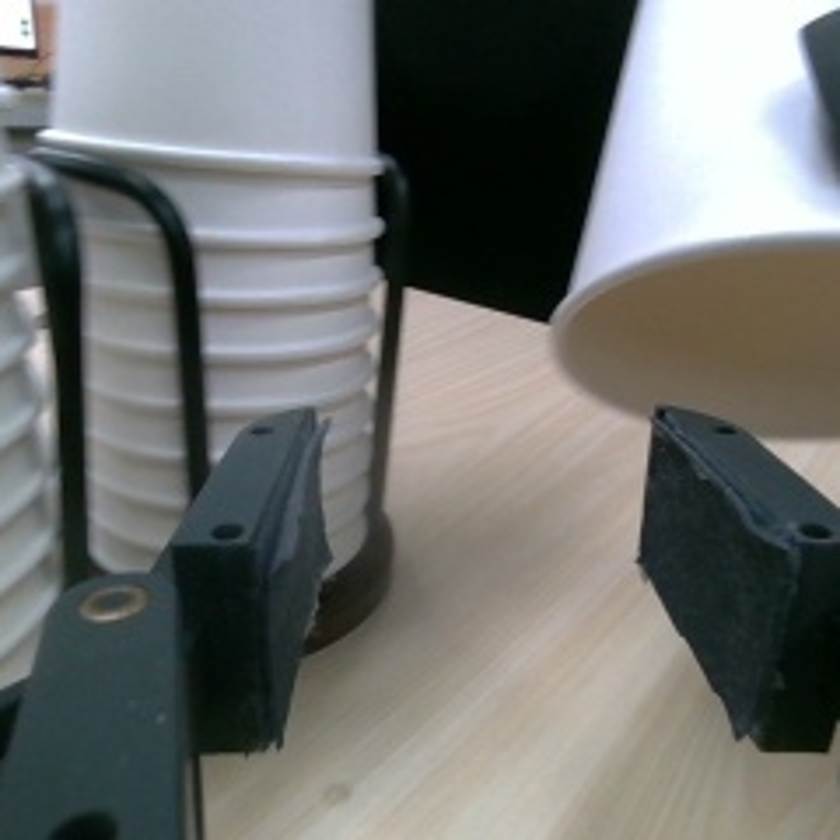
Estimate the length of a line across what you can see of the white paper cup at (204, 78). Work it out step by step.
Actual size ≈ 7.4 cm
Edges: (57, 78), (372, 78)
Size in the image = 372 - 57 = 315 px
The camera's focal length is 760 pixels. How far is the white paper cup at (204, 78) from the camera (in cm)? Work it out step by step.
Distance = focal length * actual size / size in the image = 760 * 7.4 / 315 = 17.9 cm
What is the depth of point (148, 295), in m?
0.174
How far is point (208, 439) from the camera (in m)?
0.183
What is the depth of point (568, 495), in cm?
30.8
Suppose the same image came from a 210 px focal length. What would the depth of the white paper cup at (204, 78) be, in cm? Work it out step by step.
Distance = focal length * actual size / size in the image = 210 * 7.4 / 315 = 4.9 cm
